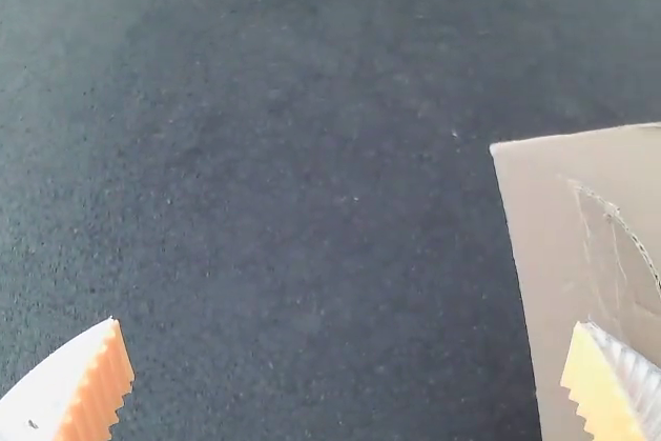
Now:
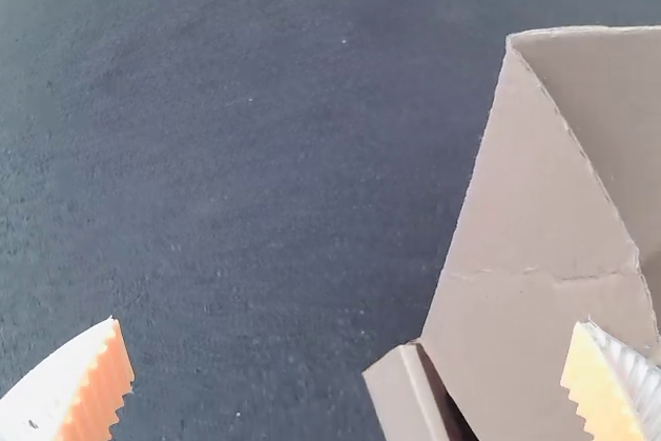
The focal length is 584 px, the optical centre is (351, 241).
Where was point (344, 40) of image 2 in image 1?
[454, 133]
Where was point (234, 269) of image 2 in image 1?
[333, 392]
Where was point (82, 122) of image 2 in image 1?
[161, 207]
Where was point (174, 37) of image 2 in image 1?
[267, 113]
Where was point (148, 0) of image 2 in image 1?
[235, 64]
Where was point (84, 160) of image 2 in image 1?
[165, 253]
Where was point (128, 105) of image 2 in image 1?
[215, 193]
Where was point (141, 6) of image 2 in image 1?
[227, 71]
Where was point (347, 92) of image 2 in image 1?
[458, 195]
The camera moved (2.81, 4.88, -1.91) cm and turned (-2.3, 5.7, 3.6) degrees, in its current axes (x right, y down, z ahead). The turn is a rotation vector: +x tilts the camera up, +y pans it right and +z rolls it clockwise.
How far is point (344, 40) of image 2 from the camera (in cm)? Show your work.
Same point in image 1: (454, 133)
Lens distortion: too large to triangulate
Estimated depth ≈ 35.6 cm
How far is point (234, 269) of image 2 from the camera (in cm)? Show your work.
Same point in image 1: (333, 392)
Lens distortion: small
With the camera's turn undone = (333, 392) rotated by (2.3, -5.7, -3.6) degrees = (284, 371)
Disparity in y = 371 − 269 = 102 px
Pixels from centre = 371 − 241 = 130 px
Depth = (focal length × move down − pixels from centre × move ahead) ÷ disparity = (584 × 4.88 − 130 × (-1.91)) ÷ 102 = (2849.92 − (-248.3)) ÷ 102 = 3098.22 ÷ 102 = 30.4 cm
